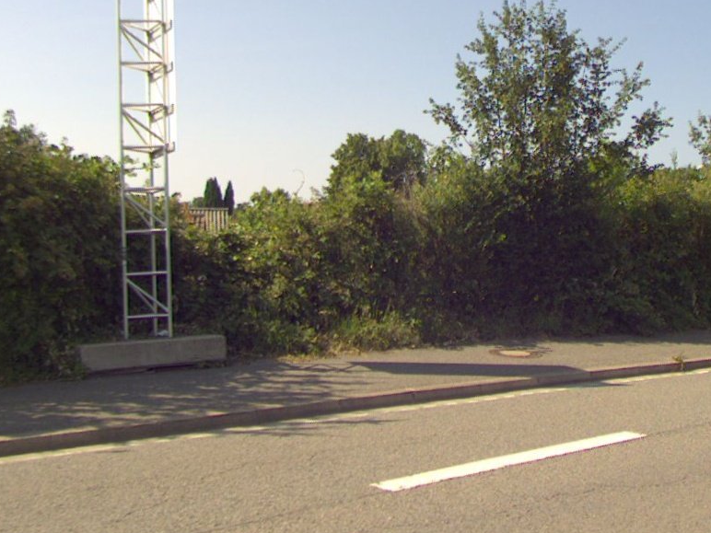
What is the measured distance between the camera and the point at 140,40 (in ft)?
36.8

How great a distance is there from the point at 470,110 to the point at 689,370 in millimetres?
5646

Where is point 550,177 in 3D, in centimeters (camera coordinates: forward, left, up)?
(1539, -333, 146)

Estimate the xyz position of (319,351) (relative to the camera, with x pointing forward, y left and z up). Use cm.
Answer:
(1235, 48, -109)

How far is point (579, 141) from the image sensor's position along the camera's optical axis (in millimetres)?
16377

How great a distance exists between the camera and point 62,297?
11.0 metres

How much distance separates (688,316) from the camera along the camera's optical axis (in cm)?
1714

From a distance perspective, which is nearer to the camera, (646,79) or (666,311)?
(646,79)

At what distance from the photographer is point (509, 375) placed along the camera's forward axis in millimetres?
11232

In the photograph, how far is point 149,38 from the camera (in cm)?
1155

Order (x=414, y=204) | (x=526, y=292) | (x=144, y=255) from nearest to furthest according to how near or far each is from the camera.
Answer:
1. (x=144, y=255)
2. (x=414, y=204)
3. (x=526, y=292)

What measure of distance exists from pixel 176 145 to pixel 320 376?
3.17m

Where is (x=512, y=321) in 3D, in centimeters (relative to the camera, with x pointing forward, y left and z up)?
(1496, -260, -87)

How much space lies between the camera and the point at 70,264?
1076cm

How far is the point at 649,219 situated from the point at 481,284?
416cm

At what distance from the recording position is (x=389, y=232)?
14302 millimetres

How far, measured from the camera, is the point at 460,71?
1552 centimetres

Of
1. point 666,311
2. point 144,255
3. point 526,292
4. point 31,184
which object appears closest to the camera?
point 31,184

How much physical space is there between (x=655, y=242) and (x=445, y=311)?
498cm

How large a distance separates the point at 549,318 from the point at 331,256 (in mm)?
3928

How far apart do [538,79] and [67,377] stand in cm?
950

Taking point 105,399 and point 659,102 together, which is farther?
point 659,102

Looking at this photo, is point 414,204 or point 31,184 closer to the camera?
point 31,184
